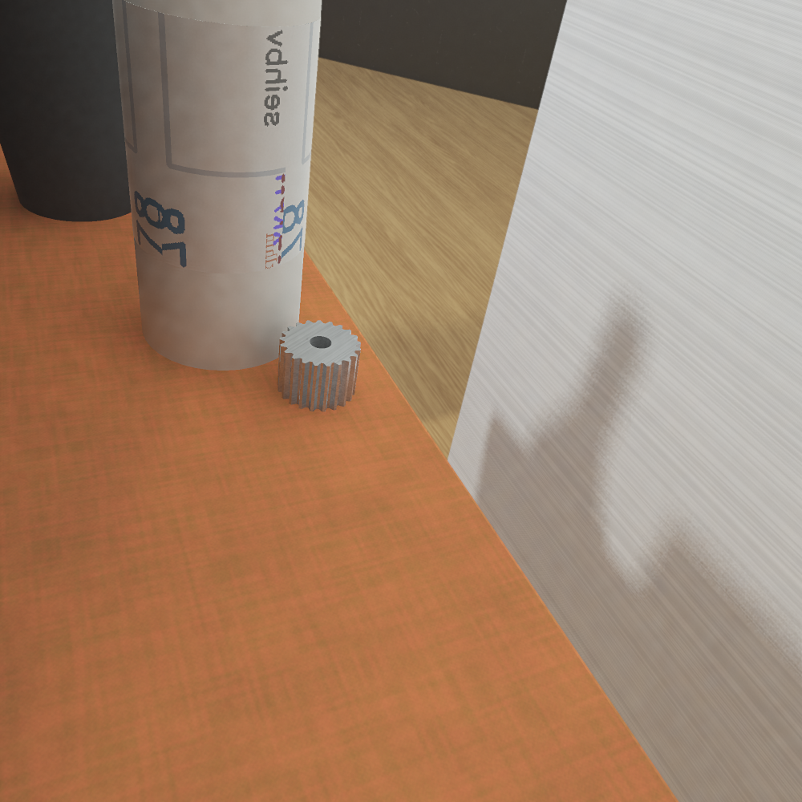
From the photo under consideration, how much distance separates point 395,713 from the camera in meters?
0.17

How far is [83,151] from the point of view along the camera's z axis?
308 millimetres

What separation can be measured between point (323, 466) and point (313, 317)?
89mm

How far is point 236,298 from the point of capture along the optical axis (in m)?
0.24

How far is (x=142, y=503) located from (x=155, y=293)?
0.08 meters

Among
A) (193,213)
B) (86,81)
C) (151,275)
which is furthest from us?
(86,81)

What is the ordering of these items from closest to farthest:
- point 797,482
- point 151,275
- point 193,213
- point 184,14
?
point 184,14, point 193,213, point 151,275, point 797,482

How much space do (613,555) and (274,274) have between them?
21.98 inches

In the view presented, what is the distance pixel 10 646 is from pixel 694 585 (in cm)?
57.1

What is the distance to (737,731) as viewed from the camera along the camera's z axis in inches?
23.27

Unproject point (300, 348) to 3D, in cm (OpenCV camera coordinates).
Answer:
(-3.4, -1.8, 24.2)

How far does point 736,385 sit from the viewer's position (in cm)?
54.0

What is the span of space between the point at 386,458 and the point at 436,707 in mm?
86

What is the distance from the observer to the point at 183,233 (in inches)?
8.87

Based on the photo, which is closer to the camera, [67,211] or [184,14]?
[184,14]

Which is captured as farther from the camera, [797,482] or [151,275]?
[797,482]

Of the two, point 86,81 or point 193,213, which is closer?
point 193,213

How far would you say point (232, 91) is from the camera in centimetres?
19.9

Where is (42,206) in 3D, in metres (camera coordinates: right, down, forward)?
(-0.164, -0.089, 0.324)

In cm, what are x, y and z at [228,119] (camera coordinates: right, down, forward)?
(-5.0, -8.1, 20.4)

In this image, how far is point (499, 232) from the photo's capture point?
82.01 inches

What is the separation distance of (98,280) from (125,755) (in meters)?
0.20

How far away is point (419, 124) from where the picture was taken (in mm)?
2780
